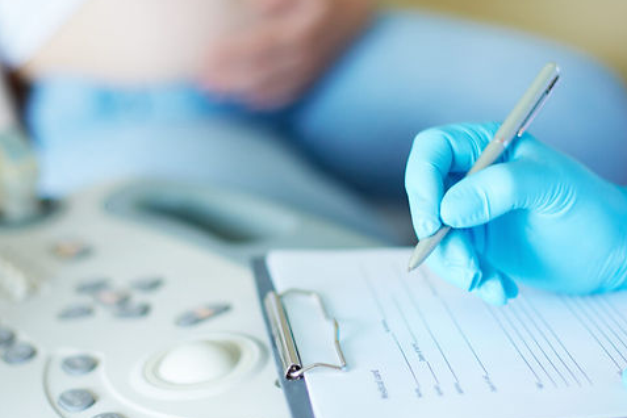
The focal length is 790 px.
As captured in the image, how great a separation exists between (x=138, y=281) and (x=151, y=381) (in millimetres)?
121

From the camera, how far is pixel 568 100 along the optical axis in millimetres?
843

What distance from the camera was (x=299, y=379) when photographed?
0.35 m

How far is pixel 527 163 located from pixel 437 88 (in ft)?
1.66

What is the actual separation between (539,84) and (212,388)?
23 centimetres

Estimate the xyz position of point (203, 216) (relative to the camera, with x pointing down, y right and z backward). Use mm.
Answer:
(6, -91, -649)

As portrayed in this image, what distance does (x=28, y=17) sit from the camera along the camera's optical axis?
869 mm

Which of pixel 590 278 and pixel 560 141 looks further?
pixel 560 141

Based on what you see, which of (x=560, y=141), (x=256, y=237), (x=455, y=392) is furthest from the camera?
(x=560, y=141)

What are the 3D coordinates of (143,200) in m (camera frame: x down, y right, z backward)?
(-0.01, -0.14, -0.65)

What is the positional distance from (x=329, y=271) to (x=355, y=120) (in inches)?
19.4

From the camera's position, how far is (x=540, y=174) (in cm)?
40

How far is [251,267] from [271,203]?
137 millimetres

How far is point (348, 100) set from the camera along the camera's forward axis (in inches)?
37.1

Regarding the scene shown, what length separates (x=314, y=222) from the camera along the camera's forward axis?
1.85 ft

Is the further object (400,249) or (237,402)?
(400,249)

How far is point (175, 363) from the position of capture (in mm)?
391

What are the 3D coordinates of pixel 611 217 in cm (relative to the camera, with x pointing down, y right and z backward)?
(0, 16, -43)

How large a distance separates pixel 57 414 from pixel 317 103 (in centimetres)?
65

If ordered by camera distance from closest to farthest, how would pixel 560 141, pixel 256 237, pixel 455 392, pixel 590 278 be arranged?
pixel 455 392 → pixel 590 278 → pixel 256 237 → pixel 560 141

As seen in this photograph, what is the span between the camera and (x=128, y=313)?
1.50ft

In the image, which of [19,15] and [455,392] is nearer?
[455,392]

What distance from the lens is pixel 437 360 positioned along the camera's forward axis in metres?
0.36
